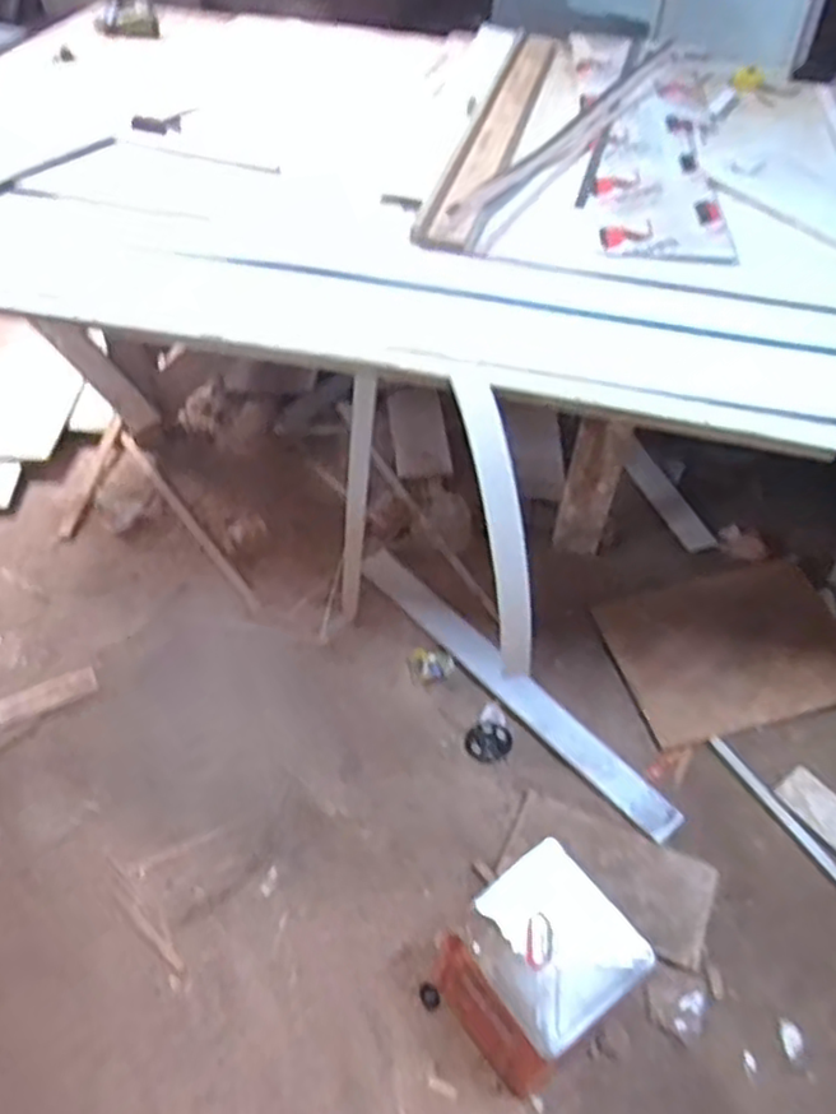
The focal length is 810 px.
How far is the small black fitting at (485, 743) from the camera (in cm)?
179.0
